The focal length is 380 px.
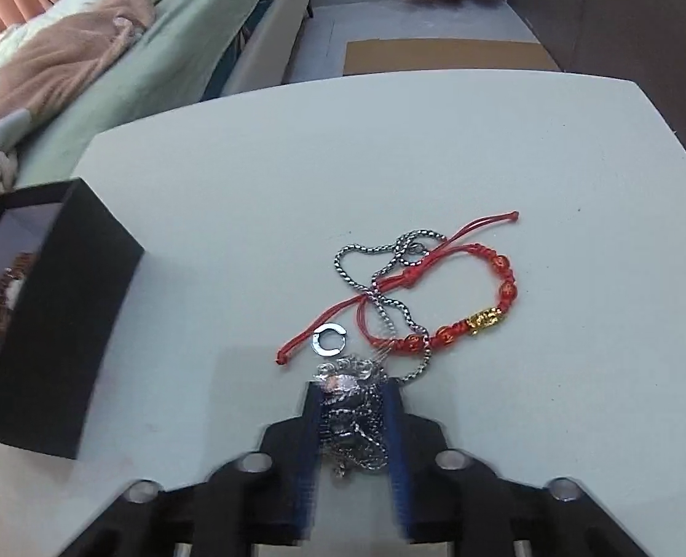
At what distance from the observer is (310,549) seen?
104 millimetres

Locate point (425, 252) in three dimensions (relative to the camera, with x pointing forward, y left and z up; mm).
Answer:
(154, -34, 11)

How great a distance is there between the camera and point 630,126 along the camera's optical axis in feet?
0.56

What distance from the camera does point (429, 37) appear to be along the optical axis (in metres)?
1.09

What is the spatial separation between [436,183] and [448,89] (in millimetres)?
84

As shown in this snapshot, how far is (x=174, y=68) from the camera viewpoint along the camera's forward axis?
399 mm

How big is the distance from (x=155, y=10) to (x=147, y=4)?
46mm

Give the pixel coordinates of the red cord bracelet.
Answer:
[447, 332]

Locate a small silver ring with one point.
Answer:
[329,339]

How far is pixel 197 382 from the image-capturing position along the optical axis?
0.467 feet

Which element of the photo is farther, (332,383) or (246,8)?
(246,8)

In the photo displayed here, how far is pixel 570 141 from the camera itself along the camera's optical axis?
0.564 ft

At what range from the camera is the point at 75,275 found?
0.441ft

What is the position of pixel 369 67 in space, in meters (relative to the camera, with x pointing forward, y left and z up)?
(1.027, -0.079, 0.647)

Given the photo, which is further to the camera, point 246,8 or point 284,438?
point 246,8

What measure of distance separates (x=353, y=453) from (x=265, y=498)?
0.05m

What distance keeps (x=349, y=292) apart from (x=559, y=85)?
0.20m

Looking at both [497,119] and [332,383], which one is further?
[497,119]

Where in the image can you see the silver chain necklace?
(399, 302)

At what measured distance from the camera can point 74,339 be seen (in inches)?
5.32
